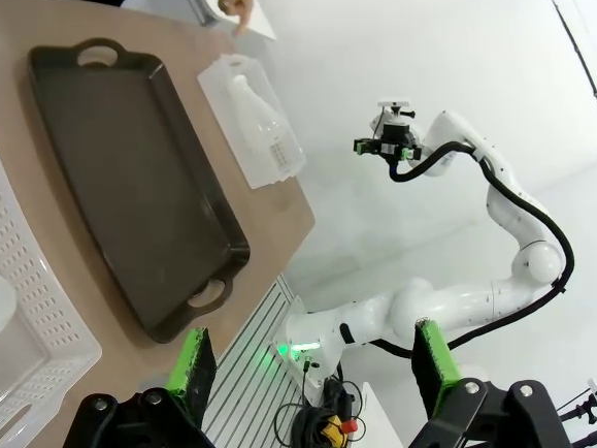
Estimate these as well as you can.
Give the depth of pixel (141, 347) relative to the camera.
[A] 39 centimetres [B] 23 centimetres [C] 67 centimetres
Answer:
[A]
depth of pixel (459, 11)
[A] 189 centimetres [B] 134 centimetres [C] 68 centimetres [D] 96 centimetres
Answer:
[B]
Which one's further back, pixel (590, 28) or pixel (345, 300)?
[A] pixel (345, 300) [B] pixel (590, 28)
Answer:
[A]
Next: depth of pixel (323, 185) minus depth of pixel (451, 103).
[A] 29 centimetres [B] 44 centimetres
Answer:
[A]
How far is pixel (162, 234) to pixel (590, 28)?
[A] 200 centimetres [B] 315 centimetres
Answer:
[A]
